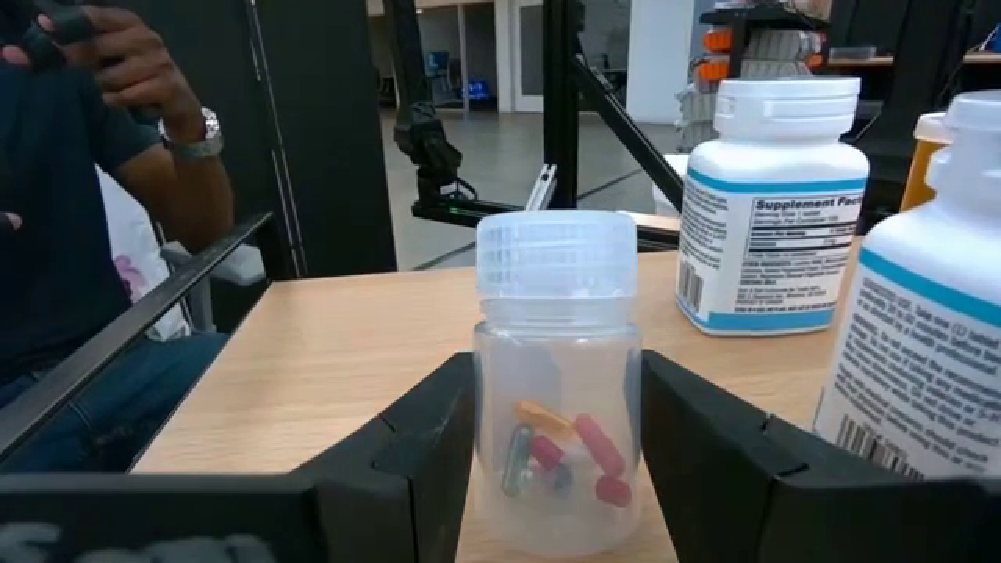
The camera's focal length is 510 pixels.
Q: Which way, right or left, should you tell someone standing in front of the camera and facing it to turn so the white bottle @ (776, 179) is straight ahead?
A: left
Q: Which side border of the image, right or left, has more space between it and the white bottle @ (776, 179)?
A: left
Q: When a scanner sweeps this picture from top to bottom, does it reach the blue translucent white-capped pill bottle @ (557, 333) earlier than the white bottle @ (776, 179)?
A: no
